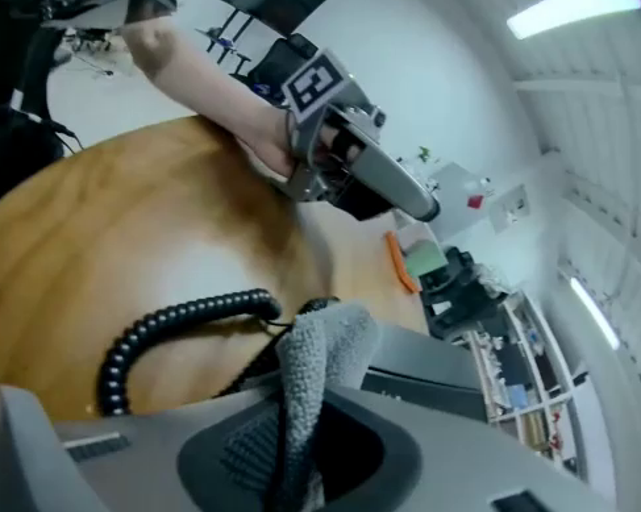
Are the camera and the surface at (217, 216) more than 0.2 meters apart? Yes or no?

no

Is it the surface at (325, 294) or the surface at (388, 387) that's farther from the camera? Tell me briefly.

Farther: the surface at (325, 294)

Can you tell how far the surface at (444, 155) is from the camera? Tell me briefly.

2.043 meters, roughly.

